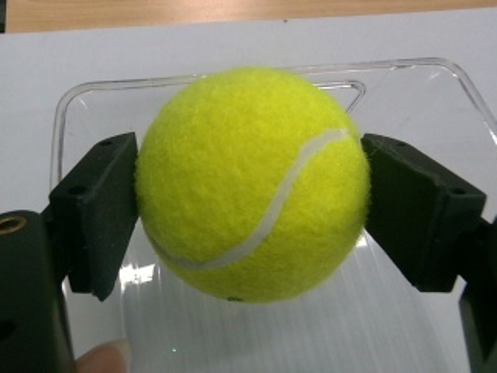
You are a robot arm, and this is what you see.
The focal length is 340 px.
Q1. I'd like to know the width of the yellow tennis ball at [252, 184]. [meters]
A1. 0.066

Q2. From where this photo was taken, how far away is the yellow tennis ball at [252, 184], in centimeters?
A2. 8.1

